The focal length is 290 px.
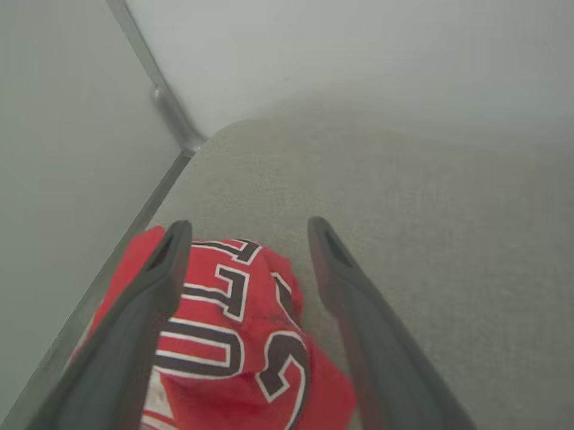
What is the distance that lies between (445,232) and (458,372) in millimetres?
120

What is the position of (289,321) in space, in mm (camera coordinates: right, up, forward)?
(1, -71, 197)

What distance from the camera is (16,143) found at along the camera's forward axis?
0.378 m

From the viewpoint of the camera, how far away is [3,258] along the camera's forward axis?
1.323 ft

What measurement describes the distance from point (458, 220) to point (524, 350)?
11.8cm

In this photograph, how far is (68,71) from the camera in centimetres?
41.3

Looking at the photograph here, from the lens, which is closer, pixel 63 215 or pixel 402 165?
pixel 402 165

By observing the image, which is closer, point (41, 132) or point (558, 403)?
point (558, 403)

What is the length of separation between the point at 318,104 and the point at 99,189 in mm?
433

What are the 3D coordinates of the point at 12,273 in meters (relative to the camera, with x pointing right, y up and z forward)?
(-0.432, -0.094, 0.421)

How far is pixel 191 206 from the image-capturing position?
0.335 m

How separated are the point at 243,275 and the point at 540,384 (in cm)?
21.6

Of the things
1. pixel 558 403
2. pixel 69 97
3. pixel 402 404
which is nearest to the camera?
pixel 402 404

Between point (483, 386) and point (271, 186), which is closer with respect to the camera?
point (483, 386)

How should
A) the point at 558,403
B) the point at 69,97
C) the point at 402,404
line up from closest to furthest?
the point at 402,404
the point at 558,403
the point at 69,97

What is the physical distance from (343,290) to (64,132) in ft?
1.767

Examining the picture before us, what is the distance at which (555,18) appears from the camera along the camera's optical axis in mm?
300

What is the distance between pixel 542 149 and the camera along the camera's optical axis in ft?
1.364

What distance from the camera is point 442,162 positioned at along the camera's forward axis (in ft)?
1.038

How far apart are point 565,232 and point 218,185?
34.8 cm

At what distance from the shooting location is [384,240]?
0.919ft

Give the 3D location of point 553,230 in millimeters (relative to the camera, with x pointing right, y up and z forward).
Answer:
(243, -14, 274)

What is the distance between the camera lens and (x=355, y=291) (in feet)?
0.244
